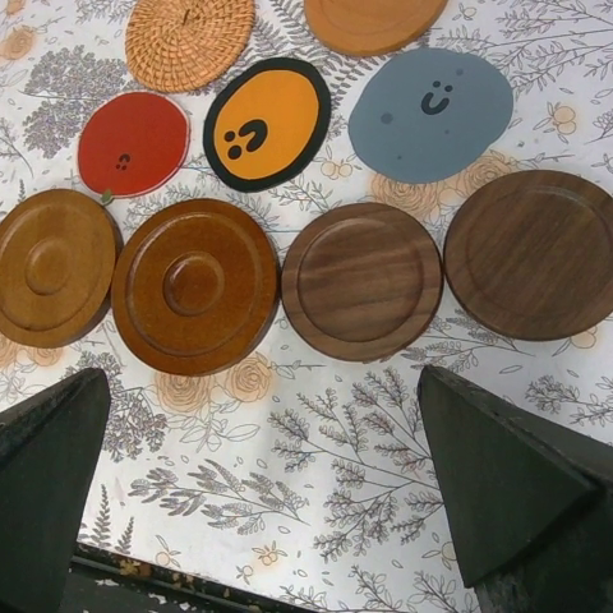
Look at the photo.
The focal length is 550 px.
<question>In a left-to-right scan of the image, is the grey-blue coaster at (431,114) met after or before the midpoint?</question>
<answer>After</answer>
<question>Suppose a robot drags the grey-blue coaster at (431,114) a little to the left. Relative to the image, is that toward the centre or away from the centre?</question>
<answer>Toward the centre</answer>
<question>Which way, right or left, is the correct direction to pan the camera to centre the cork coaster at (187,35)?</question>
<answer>Left</answer>
